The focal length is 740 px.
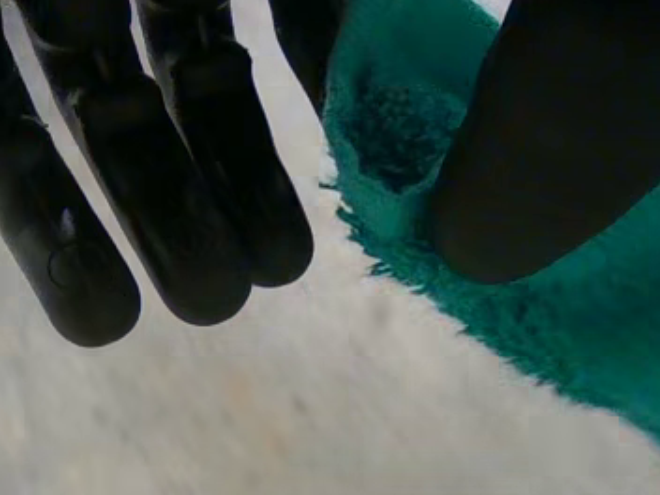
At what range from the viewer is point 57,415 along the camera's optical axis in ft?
2.103

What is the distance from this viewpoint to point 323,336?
616mm

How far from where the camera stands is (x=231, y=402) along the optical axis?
60.1 centimetres

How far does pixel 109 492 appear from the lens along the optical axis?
579 millimetres

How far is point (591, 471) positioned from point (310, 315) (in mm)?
257

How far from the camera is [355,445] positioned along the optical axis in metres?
0.548

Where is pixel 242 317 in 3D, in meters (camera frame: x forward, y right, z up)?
(0.651, -0.078, -0.063)

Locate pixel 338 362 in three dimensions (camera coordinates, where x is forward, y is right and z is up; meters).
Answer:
(0.596, 0.007, -0.095)

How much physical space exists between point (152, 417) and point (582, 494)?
1.133ft

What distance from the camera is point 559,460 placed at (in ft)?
1.639

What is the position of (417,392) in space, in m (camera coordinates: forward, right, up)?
(0.561, 0.067, -0.112)

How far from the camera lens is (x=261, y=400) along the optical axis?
59.4 cm

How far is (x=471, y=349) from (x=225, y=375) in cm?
20.6

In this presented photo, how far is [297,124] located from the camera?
0.764 metres

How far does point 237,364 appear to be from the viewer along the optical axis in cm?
62.3

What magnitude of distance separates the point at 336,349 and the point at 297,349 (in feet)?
0.114
